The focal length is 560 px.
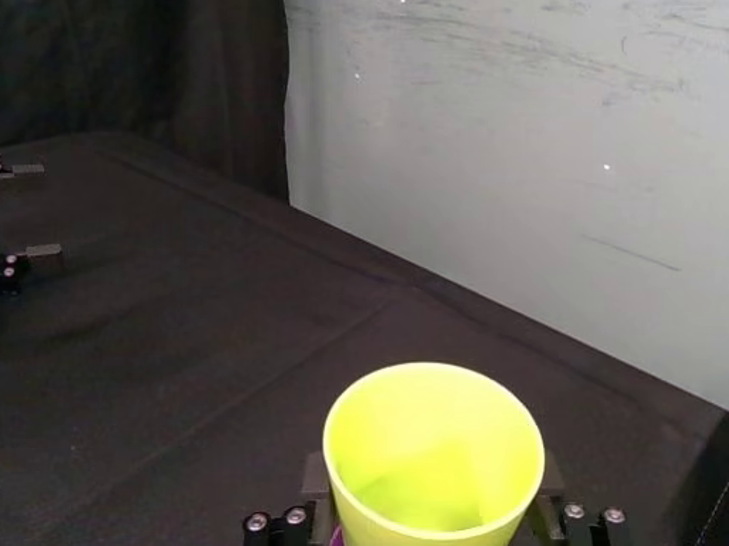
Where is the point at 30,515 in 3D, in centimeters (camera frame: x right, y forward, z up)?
(-17.5, 29.4, -12.7)

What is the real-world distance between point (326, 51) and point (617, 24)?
44.8cm

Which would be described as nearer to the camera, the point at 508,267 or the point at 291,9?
the point at 508,267

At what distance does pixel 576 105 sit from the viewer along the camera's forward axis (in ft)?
2.026

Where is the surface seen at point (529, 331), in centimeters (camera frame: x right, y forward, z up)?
(12.9, 42.9, -4.5)

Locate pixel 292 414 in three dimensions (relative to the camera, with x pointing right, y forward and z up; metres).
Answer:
(-0.045, 0.356, -0.091)

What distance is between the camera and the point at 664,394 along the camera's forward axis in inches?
14.50

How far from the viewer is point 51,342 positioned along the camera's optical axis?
41.5cm

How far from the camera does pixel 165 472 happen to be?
31.7 cm

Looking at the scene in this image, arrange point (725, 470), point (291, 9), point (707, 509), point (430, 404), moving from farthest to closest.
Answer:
point (291, 9)
point (725, 470)
point (707, 509)
point (430, 404)

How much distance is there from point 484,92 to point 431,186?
0.161 metres

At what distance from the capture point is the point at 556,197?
674mm

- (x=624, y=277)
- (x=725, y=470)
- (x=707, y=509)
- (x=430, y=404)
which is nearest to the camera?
(x=430, y=404)

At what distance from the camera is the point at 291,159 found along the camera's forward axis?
1.030m

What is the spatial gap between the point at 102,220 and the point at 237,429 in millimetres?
338

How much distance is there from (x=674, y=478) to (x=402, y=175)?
24.16 inches

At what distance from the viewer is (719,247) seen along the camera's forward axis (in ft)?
1.828

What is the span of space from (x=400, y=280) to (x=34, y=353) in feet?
0.932

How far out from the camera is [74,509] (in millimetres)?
296

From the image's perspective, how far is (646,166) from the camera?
22.98 inches

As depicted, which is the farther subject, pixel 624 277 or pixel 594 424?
pixel 624 277

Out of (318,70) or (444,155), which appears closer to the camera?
(444,155)

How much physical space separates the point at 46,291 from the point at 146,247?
9.5 cm
